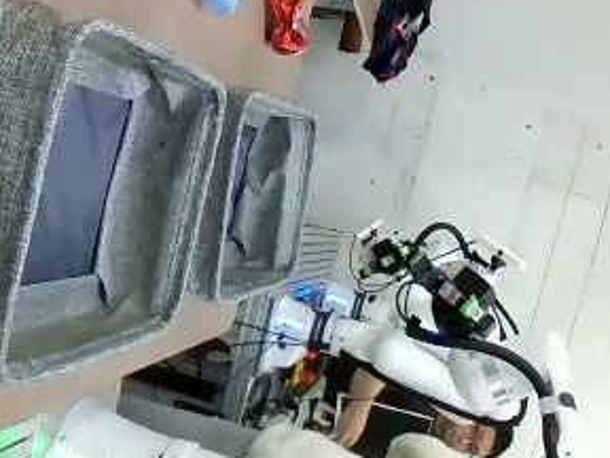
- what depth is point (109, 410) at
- around 101.9 cm
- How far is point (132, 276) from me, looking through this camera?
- around 67.0 cm
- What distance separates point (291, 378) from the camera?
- around 236.1 cm
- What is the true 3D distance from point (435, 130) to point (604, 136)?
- around 85.5 cm
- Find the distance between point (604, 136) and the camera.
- around 362.1 cm
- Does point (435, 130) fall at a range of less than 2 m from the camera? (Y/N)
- N
